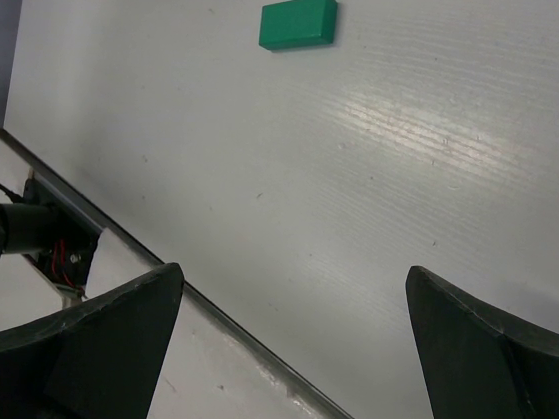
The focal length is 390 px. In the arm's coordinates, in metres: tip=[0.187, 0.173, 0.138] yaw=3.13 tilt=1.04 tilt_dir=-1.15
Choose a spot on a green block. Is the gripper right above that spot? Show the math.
Green block: pixel (297, 23)
Spot straight below the gripper: (411, 258)
Offset right in the image ≈ -0.074 m
Offset up in the image ≈ 0.165 m
Image right, in the arm's axes = (cos(yaw), sin(yaw)) = (cos(3.13), sin(3.13)) = (-1.000, 0.012)
Image up, in the arm's axes = (-sin(yaw), cos(yaw)) = (-0.012, -1.000)
Move = offset right × image right + offset up × image up = -0.074 × (-1.000, 0.012) + 0.165 × (-0.012, -1.000) = (0.072, -0.166) m
Target = tip + move = (0.187, 0.173) + (0.072, -0.166) = (0.259, 0.007) m
Distance to move = √(0.072² + (-0.166)²) = 0.181 m
Lined up (within 0.02 m)? 0.181 ≥ 0.02, so no
